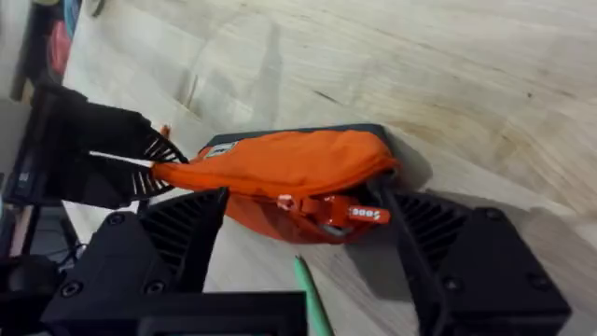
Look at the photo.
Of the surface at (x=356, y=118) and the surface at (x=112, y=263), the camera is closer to the surface at (x=112, y=263).
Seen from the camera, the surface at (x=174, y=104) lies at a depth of 18.8 inches.
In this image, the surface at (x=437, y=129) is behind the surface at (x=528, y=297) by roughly 5.5 inches.
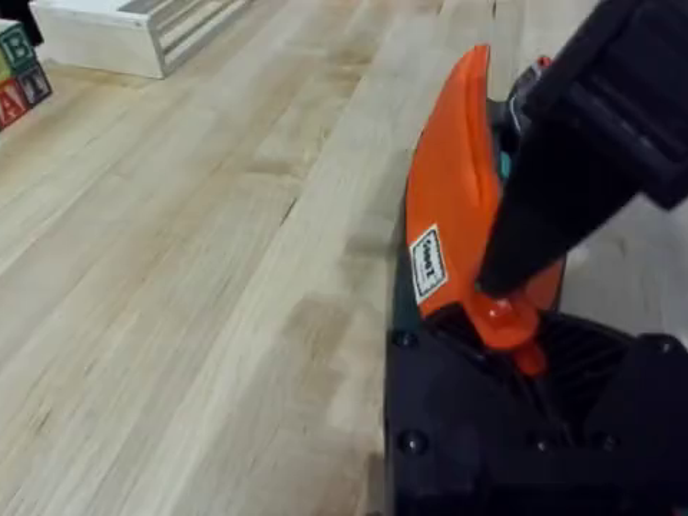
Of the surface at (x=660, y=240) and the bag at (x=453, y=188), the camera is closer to the bag at (x=453, y=188).
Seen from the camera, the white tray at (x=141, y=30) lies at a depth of 17.6 inches.
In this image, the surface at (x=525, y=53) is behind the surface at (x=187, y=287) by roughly 8.0 inches.
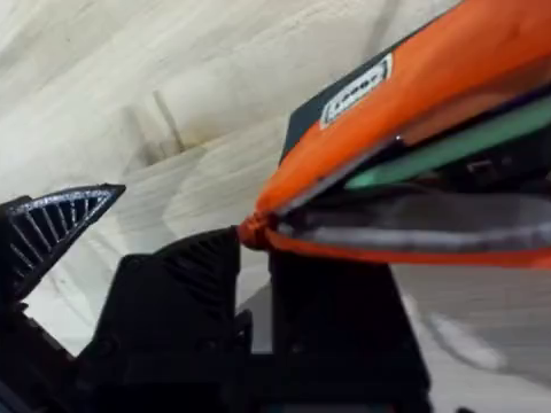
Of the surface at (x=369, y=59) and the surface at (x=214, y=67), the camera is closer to the surface at (x=369, y=59).
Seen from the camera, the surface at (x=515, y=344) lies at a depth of 9.1 inches.
